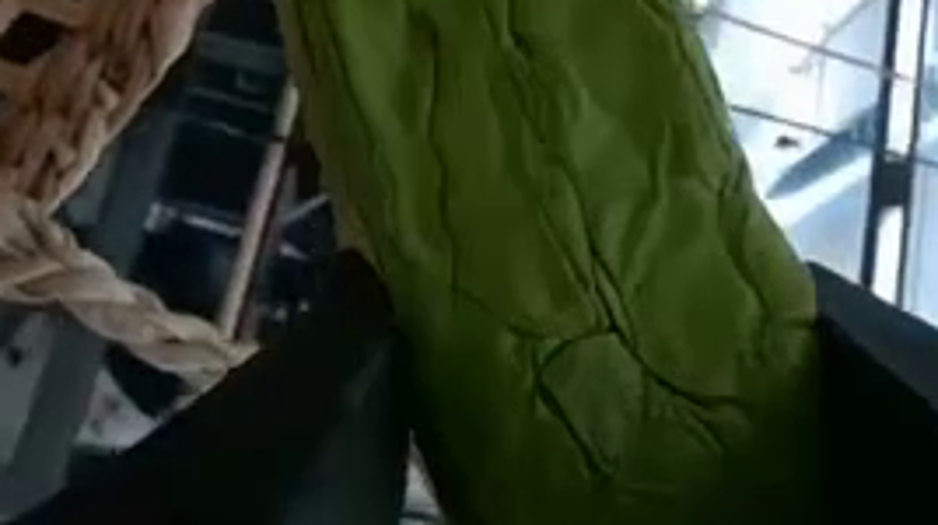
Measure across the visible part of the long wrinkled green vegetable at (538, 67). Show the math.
True size ~ 3.4 cm
Edges: (319, 156), (680, 11)
Size in the image = sqrt((680 - 319)**2 + (156 - 11)**2) = 389 px
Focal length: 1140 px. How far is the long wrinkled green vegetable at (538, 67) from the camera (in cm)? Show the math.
Distance from the camera = focal length * true size / size in the image = 1140 * 3.4 / 389 = 10.0 cm
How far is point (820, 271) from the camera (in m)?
0.10
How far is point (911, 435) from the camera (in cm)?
7.8
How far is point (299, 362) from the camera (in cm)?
8.1
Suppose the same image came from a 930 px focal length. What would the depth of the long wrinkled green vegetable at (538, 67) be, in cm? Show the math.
Distance from the camera = focal length * true size / size in the image = 930 * 3.4 / 389 = 8.1 cm
